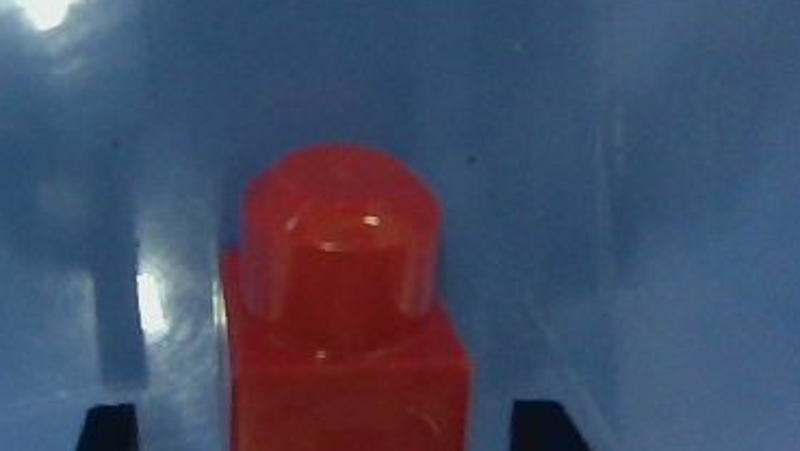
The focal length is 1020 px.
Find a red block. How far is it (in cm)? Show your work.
Pixel: (347, 356)
Edge pixels: (230, 372), (468, 362)
Apparent size = sqrt((468 - 230)**2 + (372 - 362)**2) = 238 px
Physical size ~ 3.5 cm
Depth = focal length * physical size / apparent size = 1020 * 3.5 / 238 = 15.0 cm
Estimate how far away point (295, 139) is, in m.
0.173
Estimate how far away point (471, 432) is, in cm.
19.8
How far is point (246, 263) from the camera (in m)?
0.163
